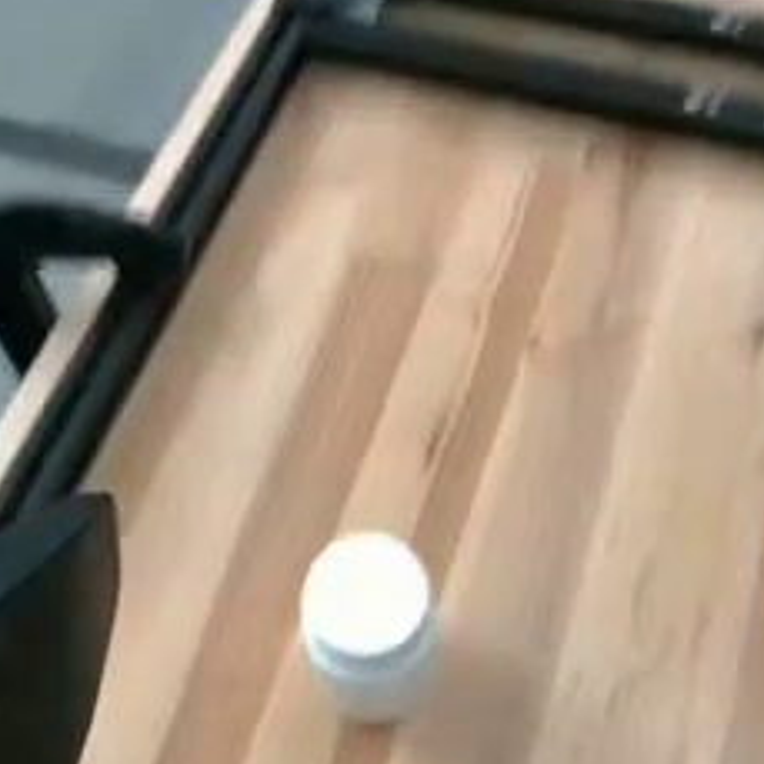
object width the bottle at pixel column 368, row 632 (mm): 38
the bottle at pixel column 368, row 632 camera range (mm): 303
